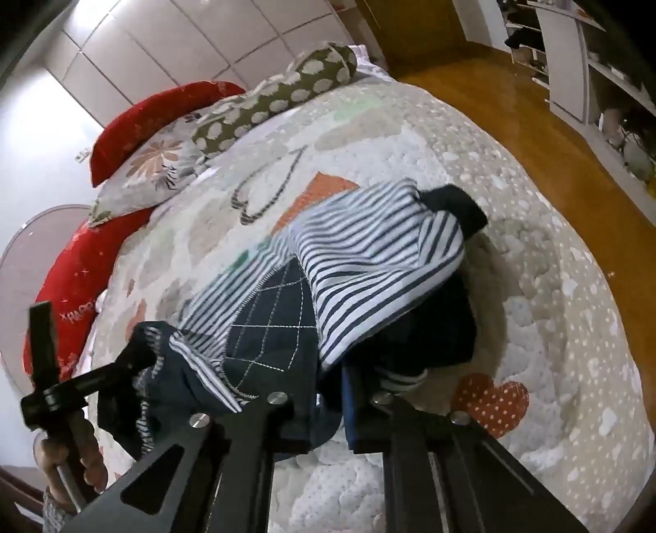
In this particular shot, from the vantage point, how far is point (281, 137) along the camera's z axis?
364 mm

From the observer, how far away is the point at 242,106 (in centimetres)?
42.9

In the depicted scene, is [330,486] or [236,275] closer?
[330,486]

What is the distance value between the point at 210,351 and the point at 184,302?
117 mm

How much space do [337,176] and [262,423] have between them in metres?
0.21

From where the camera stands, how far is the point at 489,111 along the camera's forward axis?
931 millimetres

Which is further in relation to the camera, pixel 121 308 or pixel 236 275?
pixel 121 308

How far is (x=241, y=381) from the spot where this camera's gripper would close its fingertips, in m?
0.07

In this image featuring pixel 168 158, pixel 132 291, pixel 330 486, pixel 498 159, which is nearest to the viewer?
pixel 330 486

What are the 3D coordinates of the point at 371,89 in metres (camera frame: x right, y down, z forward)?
(0.078, -0.312, 0.315)

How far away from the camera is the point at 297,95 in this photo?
15.95 inches

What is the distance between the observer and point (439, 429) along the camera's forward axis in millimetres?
62

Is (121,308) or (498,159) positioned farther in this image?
(121,308)

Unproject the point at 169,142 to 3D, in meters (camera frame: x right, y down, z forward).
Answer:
(-0.445, -0.403, 0.544)

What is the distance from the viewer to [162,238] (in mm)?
409

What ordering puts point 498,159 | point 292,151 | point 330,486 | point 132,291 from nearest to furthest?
1. point 330,486
2. point 498,159
3. point 292,151
4. point 132,291

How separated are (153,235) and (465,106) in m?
1.63

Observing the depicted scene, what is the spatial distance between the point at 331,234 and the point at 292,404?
0.336 feet

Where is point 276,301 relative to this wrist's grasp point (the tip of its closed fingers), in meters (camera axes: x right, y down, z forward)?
(-0.035, -0.023, 0.046)

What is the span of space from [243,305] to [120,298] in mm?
464

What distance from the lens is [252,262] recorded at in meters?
0.22

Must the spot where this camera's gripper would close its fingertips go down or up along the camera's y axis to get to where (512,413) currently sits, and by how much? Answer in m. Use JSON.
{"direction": "down", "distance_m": 0.031}

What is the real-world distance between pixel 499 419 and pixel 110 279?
89.2 cm

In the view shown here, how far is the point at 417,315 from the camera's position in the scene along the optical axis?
109mm

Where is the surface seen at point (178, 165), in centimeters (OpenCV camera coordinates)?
(-37.5, -30.5, 52.5)

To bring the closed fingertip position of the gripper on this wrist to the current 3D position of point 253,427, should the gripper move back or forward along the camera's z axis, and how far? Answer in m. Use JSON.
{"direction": "back", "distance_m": 0.067}

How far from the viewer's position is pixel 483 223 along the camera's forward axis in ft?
0.40
